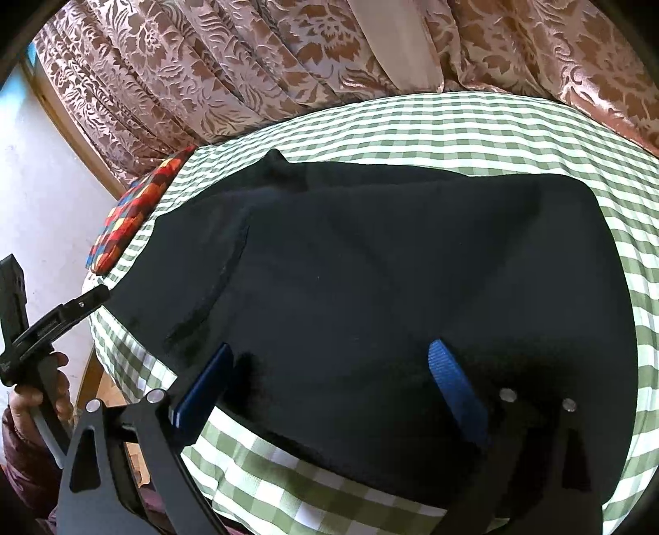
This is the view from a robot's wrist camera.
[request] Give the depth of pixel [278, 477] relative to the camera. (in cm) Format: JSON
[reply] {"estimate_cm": 10.7}
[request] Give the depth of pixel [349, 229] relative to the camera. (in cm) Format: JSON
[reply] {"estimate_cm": 15.2}
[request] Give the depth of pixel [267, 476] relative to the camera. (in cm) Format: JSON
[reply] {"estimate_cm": 10.9}
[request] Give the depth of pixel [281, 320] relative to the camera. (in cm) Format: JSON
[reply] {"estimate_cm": 14.2}
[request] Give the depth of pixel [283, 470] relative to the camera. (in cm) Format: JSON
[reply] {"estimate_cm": 10.9}
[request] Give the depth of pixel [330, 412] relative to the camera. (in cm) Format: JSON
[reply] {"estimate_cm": 10.4}
